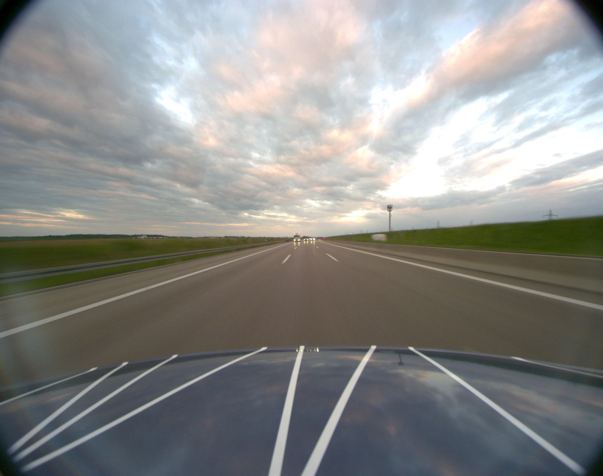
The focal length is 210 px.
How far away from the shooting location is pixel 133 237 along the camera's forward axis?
1502cm

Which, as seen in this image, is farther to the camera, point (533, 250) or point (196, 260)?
point (533, 250)

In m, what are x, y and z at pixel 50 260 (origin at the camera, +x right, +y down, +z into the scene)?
(-11.84, 0.94, 9.94)

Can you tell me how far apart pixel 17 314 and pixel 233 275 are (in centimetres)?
614

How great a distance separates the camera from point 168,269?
12686 millimetres

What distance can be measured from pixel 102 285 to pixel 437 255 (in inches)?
612

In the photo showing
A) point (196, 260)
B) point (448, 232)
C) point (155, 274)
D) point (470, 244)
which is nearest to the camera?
point (155, 274)

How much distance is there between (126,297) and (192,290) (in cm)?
179

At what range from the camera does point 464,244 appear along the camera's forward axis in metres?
37.3

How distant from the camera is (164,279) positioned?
9.41 metres

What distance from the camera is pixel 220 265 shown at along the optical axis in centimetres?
1406

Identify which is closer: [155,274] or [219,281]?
[219,281]

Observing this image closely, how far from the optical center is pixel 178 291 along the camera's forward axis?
23.2ft

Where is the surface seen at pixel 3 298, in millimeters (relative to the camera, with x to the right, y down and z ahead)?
(-9052, 1756, 6405)

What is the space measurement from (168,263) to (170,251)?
4418 millimetres

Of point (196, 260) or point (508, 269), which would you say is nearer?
point (508, 269)

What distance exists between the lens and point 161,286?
801 cm

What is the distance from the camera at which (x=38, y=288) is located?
720cm

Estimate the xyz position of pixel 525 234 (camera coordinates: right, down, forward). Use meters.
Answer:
(31.07, -0.81, 29.55)

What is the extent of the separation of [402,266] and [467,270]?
112 inches

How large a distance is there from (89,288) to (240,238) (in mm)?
32378

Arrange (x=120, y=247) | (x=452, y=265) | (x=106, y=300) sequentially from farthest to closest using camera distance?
1. (x=120, y=247)
2. (x=452, y=265)
3. (x=106, y=300)

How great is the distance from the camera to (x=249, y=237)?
155 feet
